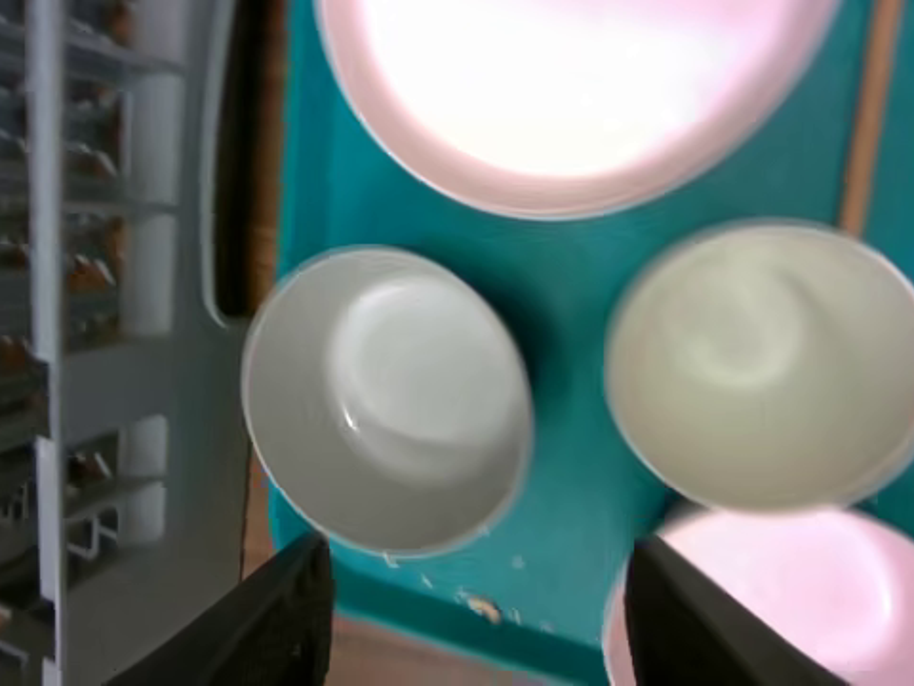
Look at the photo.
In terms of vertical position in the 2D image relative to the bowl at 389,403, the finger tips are further down.
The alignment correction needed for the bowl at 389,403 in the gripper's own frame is 40 millimetres to the left and 70 millimetres down.
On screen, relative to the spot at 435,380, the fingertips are lower.
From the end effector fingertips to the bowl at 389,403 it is 187 millimetres.
